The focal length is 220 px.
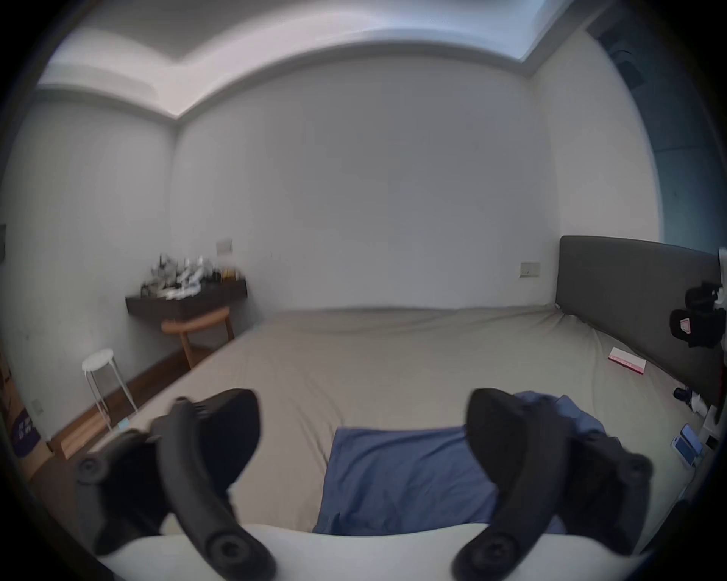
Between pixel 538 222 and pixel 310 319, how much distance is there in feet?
5.365

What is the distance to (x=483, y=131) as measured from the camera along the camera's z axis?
100.5cm

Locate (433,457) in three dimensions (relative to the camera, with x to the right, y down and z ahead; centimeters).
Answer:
(15.1, 35.9, 35.7)

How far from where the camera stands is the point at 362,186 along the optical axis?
1205mm

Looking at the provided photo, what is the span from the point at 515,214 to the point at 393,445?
1.429 metres

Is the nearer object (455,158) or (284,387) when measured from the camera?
(284,387)

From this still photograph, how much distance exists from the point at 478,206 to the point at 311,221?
1.051m

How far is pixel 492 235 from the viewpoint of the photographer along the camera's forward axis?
1.166 m

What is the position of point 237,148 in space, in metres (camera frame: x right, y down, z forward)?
(-0.963, -1.092, 1.213)

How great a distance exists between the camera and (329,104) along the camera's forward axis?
1081 millimetres

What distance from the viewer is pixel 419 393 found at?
586mm

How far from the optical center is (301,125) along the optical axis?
3.738 ft

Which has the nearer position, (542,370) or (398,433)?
(398,433)

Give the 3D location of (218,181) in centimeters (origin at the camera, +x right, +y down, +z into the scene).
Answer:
(-113.4, -85.8, 129.0)

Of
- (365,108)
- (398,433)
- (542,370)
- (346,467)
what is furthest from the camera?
(365,108)

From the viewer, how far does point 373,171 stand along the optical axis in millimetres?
1175

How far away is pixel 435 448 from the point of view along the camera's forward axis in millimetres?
381

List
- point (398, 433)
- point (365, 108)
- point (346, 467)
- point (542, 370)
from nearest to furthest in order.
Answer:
point (346, 467) < point (398, 433) < point (542, 370) < point (365, 108)

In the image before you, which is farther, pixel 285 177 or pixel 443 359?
pixel 285 177

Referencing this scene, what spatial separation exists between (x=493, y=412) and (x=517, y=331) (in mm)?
1088

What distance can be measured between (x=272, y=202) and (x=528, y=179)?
174.5 centimetres

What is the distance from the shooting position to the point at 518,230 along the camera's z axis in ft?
3.710

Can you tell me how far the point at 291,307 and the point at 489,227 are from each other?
4.638 feet
